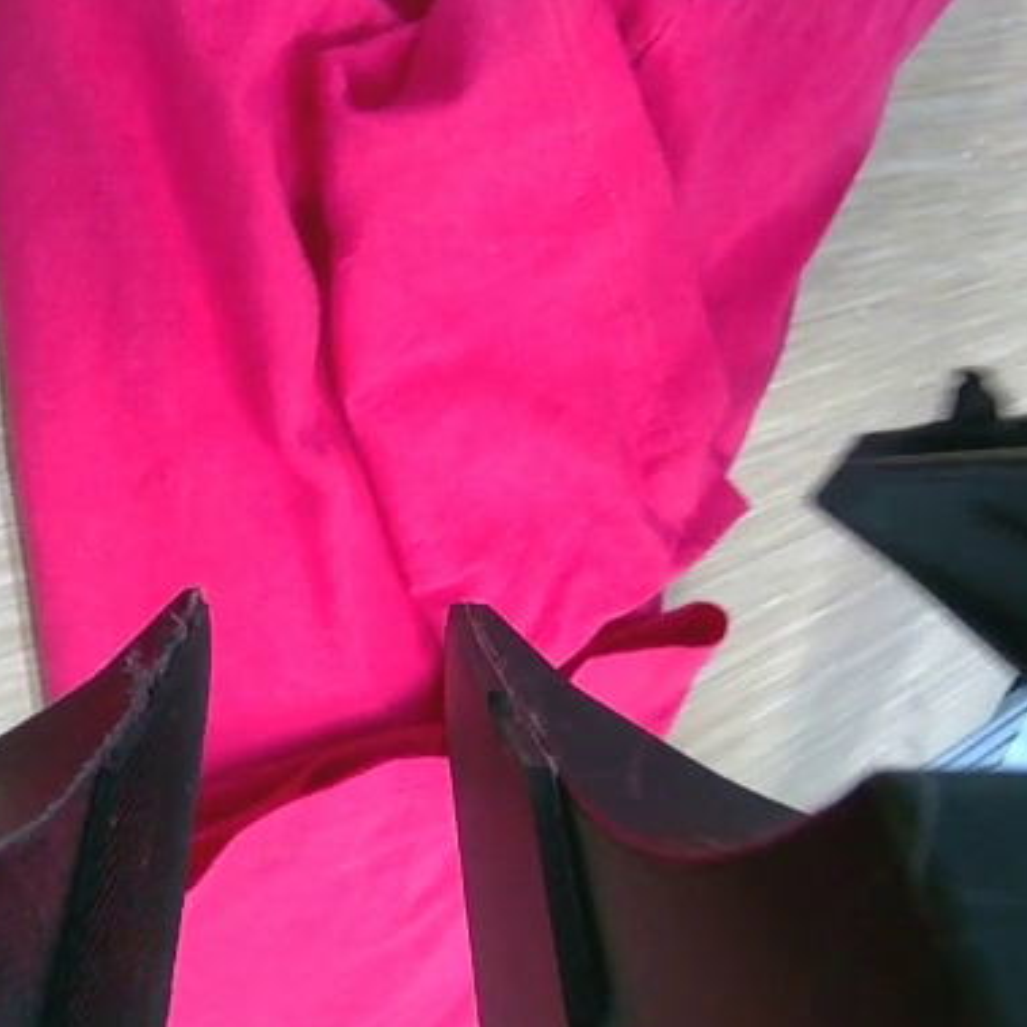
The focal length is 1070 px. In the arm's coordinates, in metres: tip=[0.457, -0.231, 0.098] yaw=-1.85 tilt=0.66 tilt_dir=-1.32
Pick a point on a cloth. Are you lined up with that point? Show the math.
Cloth: at (413, 223)
Where the gripper would land, going straight down: (112, 398)
Gap right in the image ≈ 0.063 m
Gap up in the image ≈ 0.024 m
Image right, in the arm's axes = (cos(yaw), sin(yaw)) = (cos(-1.85), sin(-1.85)) = (-0.276, -0.961)
Image up, in the arm's axes = (-sin(yaw), cos(yaw)) = (0.961, -0.276)
Move = gap right × image right + gap up × image up = 0.063 × (-0.276, -0.961) + 0.024 × (0.961, -0.276) = (0.006, -0.067) m
New position = tip + move = (0.457, -0.231) + (0.006, -0.067) = (0.463, -0.298) m
Length of the move = √(0.006² + (-0.067)²) = 0.067 m
Lined up (within 0.02 m)? 0.067 ≥ 0.02, so no
